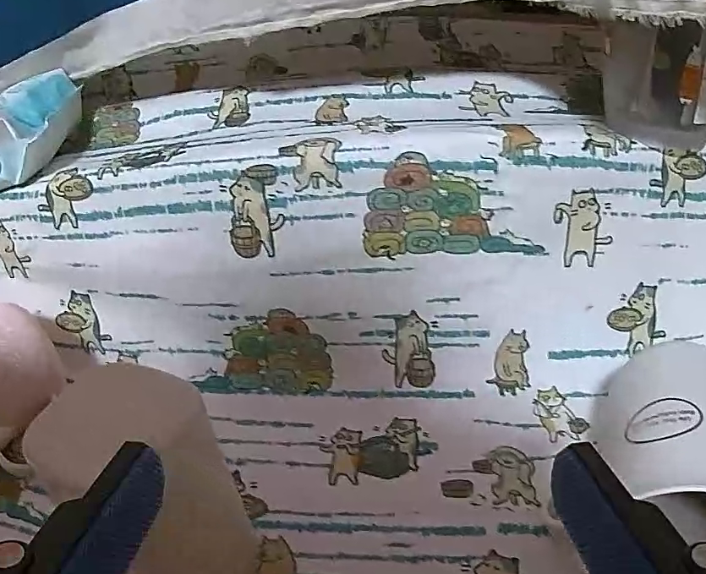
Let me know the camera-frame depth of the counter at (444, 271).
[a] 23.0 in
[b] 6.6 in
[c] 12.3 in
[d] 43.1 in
[c]

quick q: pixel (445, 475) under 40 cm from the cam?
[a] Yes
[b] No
[a]

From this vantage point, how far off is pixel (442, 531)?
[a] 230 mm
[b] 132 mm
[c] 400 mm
[a]

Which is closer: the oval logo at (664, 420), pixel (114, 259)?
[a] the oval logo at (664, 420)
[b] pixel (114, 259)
[a]

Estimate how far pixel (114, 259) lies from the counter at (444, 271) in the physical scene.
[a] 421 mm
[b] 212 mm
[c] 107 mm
[b]

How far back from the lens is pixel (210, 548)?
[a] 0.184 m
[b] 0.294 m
[a]

